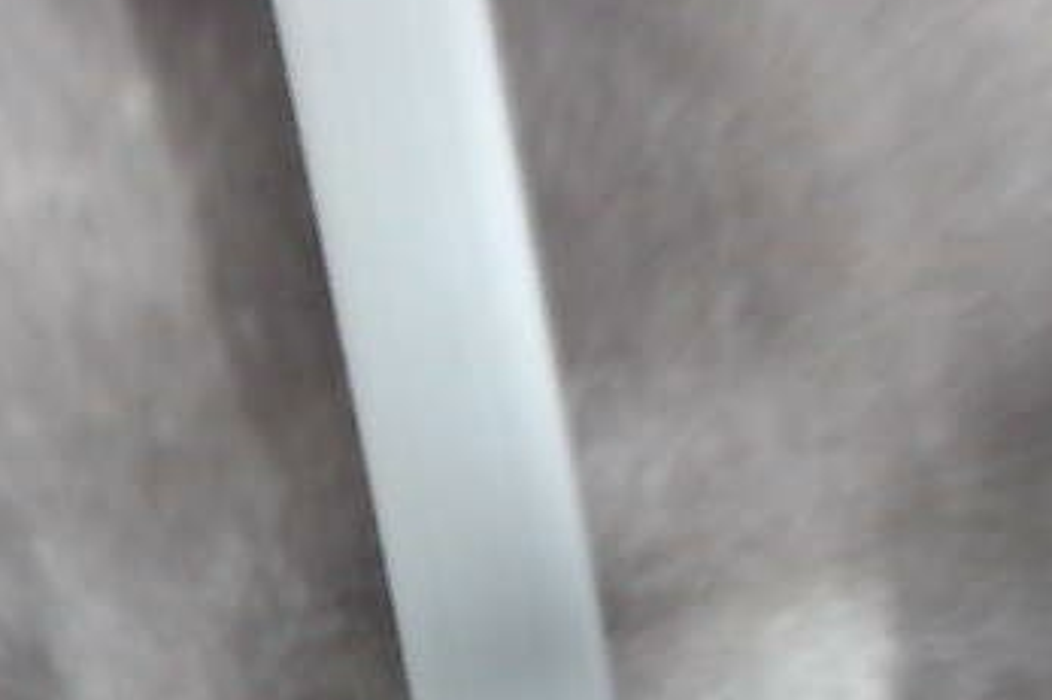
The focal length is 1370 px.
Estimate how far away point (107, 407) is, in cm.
14.0
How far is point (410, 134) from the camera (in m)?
0.126
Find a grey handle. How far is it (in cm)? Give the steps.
Pixel: (456, 456)
Edges: (367, 473), (572, 433)
Size in the image = √((572 − 367)² + (473 − 433)²) = 209 px
True size ≈ 2.0 cm
Distance = focal length × true size / size in the image = 1370 × 2.0 / 209 = 13.1 cm
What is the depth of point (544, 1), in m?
0.143
